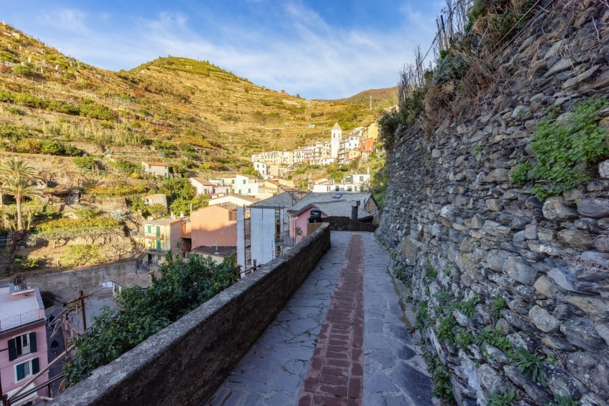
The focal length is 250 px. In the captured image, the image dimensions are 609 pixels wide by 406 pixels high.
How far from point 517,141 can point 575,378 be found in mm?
1786

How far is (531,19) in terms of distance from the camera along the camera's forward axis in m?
2.32

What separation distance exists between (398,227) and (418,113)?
311 centimetres

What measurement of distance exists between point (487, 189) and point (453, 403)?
2083mm

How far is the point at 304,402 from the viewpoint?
241 centimetres

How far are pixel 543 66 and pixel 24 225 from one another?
106 feet

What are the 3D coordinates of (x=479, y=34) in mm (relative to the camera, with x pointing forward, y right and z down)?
(3188, 2193, -2108)

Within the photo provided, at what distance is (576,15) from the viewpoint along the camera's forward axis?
1835 mm

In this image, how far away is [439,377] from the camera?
2561 mm

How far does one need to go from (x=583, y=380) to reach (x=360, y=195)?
2063 cm

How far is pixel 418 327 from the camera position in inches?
140

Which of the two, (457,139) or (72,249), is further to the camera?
(72,249)

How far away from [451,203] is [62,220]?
31.4 meters

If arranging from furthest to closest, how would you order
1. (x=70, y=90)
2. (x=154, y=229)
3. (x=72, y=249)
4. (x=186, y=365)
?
(x=70, y=90)
(x=154, y=229)
(x=72, y=249)
(x=186, y=365)

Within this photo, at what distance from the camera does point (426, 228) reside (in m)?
4.54

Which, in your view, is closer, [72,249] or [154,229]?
[72,249]

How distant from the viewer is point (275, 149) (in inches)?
2916

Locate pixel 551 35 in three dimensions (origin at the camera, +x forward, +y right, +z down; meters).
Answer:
(2.05, 1.99, -1.35)

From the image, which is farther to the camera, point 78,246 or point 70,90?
point 70,90

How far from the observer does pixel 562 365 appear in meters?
1.47

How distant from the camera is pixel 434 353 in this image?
2.88 meters

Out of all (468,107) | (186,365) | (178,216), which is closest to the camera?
(186,365)

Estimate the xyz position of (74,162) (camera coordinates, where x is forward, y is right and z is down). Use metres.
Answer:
(29.92, -27.09, -4.75)
